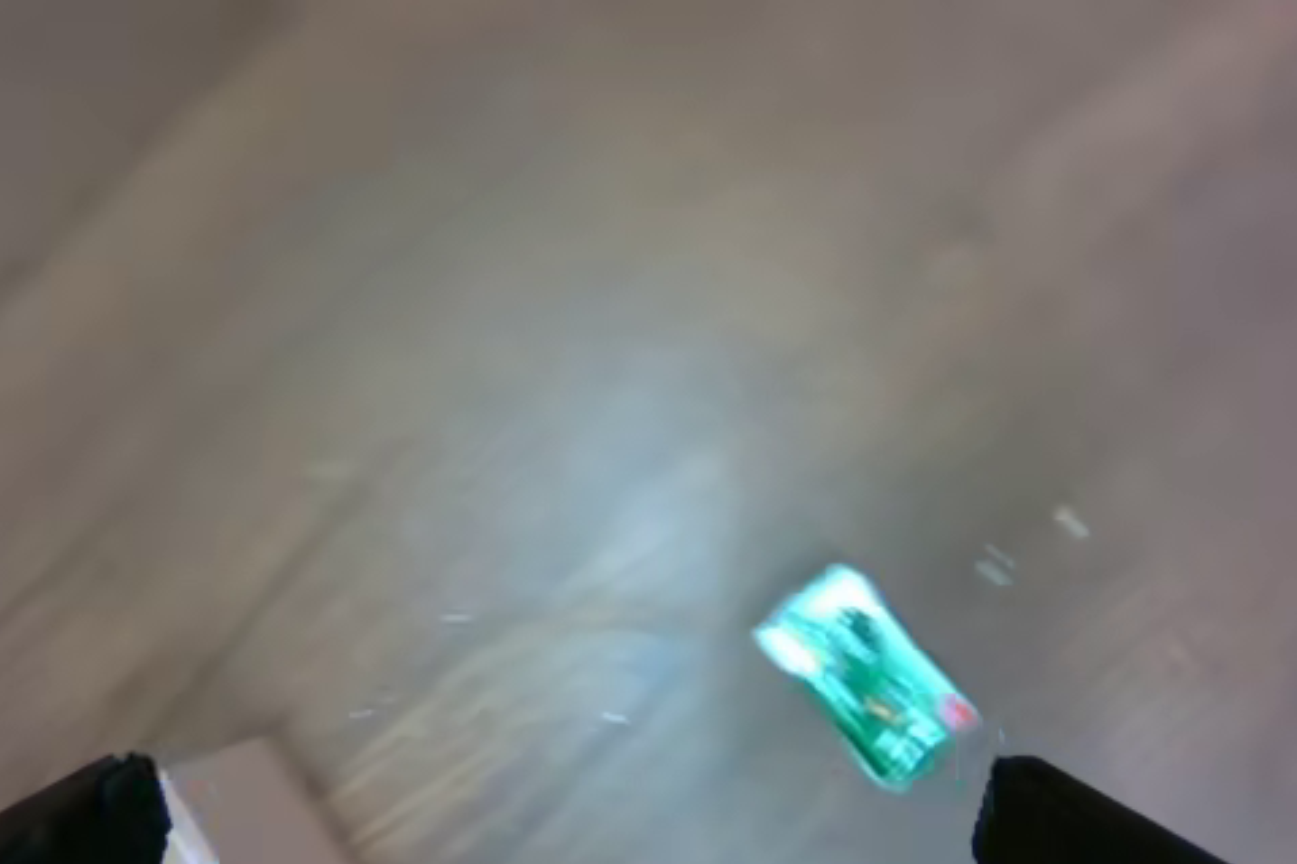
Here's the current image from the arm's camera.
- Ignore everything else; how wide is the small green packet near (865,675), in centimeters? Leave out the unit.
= 5.1
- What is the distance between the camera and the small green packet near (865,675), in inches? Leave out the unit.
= 15.8
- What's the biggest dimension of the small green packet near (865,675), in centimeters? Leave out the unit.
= 9.5
